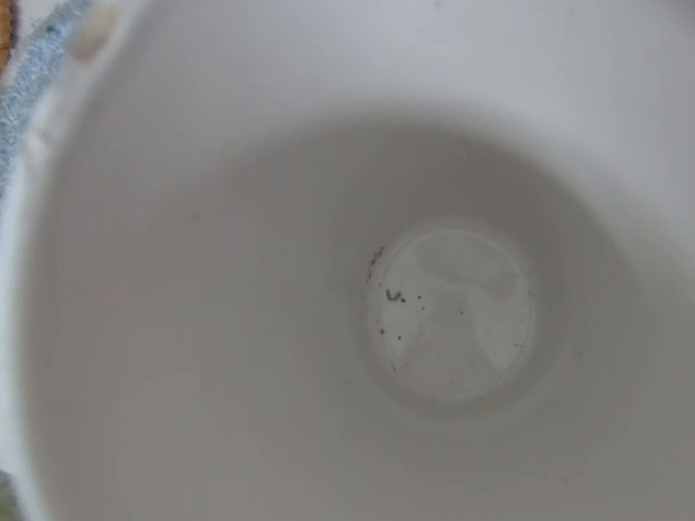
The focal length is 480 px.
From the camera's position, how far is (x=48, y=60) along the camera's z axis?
0.184m

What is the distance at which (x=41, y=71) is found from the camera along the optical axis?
7.26 inches

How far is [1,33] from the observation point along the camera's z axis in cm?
19.0

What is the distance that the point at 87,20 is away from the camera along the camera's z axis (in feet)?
0.599

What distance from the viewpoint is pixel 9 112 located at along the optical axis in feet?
0.615
